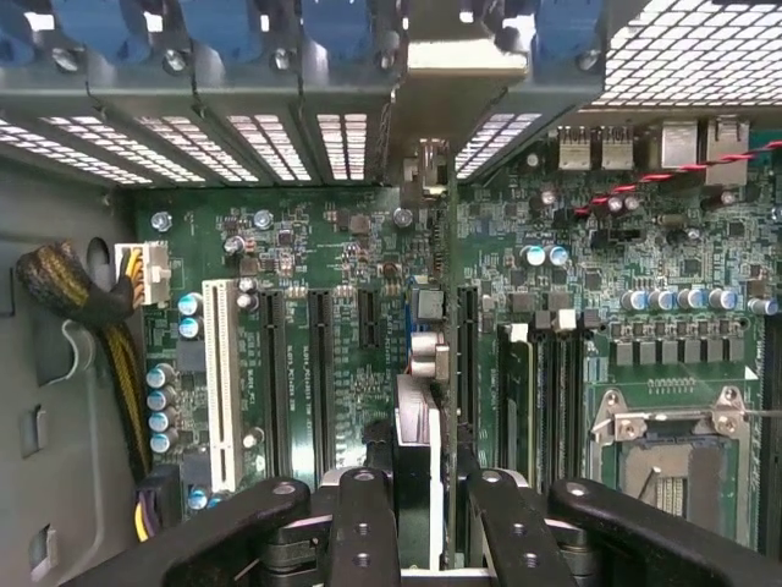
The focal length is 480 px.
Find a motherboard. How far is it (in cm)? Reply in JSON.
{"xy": [606, 324], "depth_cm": 21.2}
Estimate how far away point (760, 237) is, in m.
0.214
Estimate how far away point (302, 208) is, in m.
0.201
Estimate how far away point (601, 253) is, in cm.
21.0
